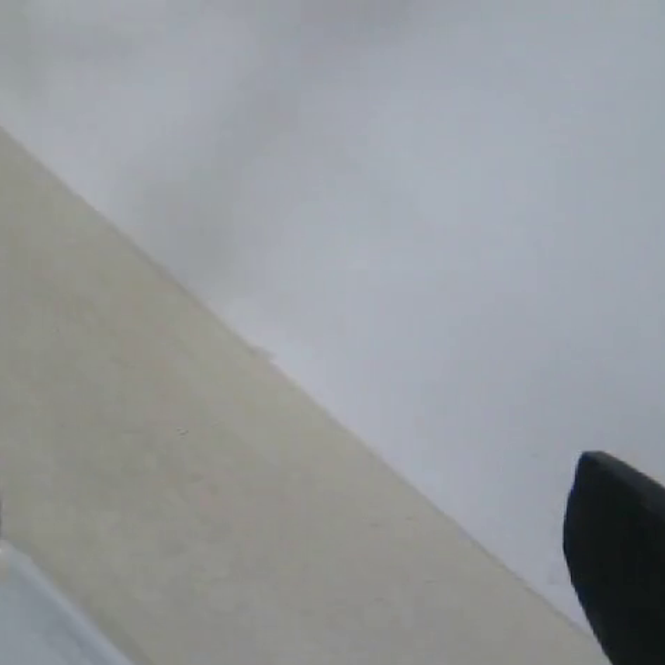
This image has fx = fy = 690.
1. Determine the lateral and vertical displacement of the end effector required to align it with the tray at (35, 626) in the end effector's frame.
5.3 in to the left and 8.4 in down to line up with the tray at (35, 626).
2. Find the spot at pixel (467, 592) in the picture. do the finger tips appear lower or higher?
In the picture, the finger tips appear higher than the spot at pixel (467, 592).
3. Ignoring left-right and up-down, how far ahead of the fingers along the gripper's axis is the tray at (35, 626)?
Looks like 7.3 in.
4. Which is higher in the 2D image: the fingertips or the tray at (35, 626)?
The fingertips are higher in the 2D image.
